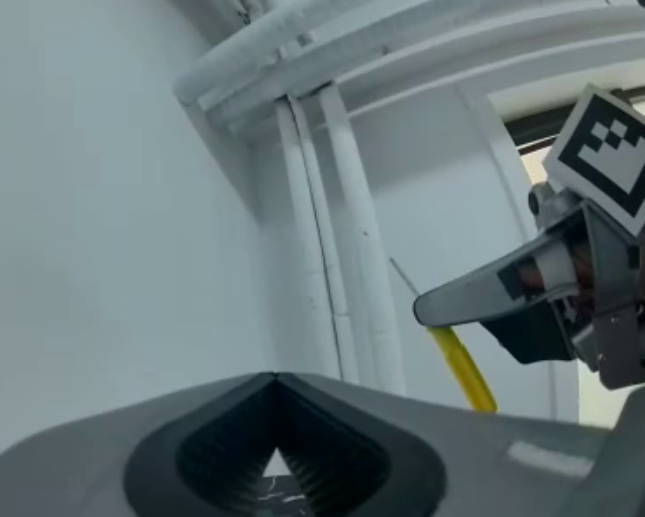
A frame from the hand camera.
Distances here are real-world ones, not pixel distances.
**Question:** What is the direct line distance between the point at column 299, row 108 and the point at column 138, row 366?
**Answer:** 101.1 centimeters

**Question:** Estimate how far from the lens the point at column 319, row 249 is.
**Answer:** 84.2 centimeters

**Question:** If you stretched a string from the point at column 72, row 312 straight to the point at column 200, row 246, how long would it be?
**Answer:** 44.2 centimeters

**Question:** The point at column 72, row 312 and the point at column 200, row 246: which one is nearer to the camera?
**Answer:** the point at column 72, row 312

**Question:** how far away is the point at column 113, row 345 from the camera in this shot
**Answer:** 44.2 centimeters

